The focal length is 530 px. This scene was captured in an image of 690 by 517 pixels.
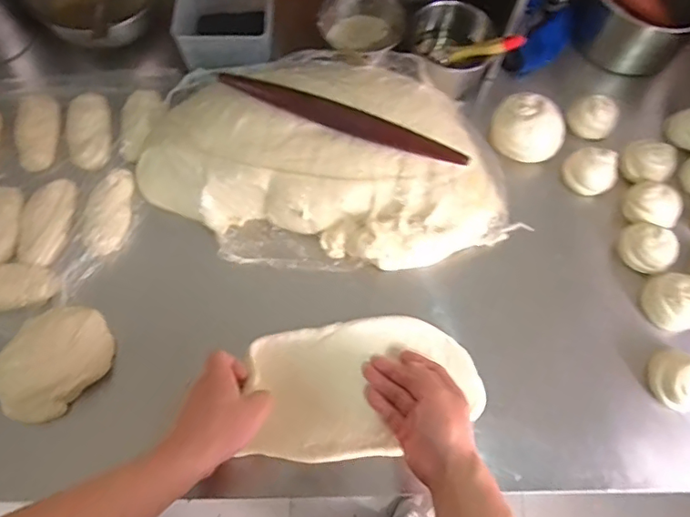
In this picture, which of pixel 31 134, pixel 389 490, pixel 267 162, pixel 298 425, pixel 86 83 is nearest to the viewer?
pixel 298 425

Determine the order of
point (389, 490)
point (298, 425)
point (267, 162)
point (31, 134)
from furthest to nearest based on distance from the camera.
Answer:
point (389, 490) → point (31, 134) → point (267, 162) → point (298, 425)

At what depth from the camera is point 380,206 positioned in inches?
26.05

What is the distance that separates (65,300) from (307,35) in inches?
23.27

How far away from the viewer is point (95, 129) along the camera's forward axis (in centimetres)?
74.5

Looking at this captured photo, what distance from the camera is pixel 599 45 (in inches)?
32.75

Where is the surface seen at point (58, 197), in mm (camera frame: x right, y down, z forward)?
(-379, -81, 695)

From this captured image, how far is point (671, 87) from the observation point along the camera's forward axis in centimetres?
92.9

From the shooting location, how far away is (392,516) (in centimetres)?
129.0

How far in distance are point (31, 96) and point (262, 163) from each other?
0.400 metres

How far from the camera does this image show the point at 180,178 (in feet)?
2.228

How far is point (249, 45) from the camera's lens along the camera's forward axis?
0.755 m

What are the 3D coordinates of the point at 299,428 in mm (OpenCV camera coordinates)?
(-52, 192, 594)

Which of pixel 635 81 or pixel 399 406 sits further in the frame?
pixel 635 81

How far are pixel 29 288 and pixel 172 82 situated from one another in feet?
1.150

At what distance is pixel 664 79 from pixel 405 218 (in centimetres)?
62.5

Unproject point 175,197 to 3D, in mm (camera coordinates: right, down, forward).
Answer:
(-223, -81, 692)

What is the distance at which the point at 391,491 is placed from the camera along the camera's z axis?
136.0 centimetres

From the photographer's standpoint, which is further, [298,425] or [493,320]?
[493,320]

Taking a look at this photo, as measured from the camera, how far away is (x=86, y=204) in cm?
69.7

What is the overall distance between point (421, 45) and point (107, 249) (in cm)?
53.9

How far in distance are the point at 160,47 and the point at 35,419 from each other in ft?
1.921

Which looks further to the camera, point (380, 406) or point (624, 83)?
point (624, 83)
